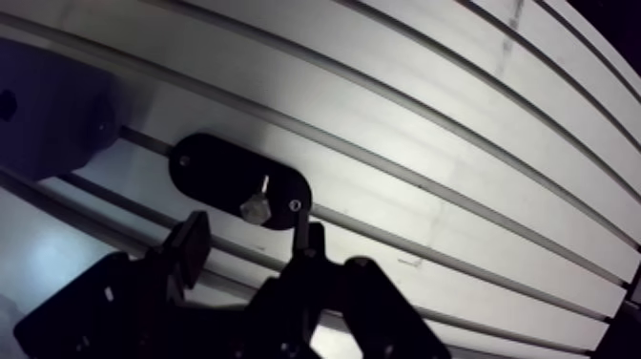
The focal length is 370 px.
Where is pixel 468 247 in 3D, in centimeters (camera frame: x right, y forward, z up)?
(12.7, 28.5, -4.9)

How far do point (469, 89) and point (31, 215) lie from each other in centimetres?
36.4

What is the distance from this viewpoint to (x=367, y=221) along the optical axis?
0.270 meters

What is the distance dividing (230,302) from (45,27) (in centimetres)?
27.3

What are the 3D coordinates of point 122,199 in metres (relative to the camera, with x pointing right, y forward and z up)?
(-0.148, 0.251, -0.007)

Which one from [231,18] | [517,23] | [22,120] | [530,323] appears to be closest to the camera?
[22,120]

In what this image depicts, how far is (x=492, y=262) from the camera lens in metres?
0.291

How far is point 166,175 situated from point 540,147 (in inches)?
12.11

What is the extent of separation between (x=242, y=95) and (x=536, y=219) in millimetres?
271

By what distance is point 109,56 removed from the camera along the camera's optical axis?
0.754 ft

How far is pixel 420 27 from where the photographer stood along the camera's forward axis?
0.249 metres

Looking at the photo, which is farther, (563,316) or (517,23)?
(563,316)

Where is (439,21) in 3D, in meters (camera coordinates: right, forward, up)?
(0.094, 0.249, 0.129)

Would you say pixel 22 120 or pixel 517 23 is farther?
pixel 517 23

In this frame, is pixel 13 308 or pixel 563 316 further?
pixel 563 316

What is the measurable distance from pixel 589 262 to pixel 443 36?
11.47 inches

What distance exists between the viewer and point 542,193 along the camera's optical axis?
0.936ft

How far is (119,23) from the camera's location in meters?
0.223

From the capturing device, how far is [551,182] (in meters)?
0.292

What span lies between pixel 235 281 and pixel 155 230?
0.236 ft

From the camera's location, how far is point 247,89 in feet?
0.800

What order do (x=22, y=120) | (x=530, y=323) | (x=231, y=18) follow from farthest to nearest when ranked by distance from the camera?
1. (x=530, y=323)
2. (x=231, y=18)
3. (x=22, y=120)

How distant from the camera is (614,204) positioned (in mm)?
302
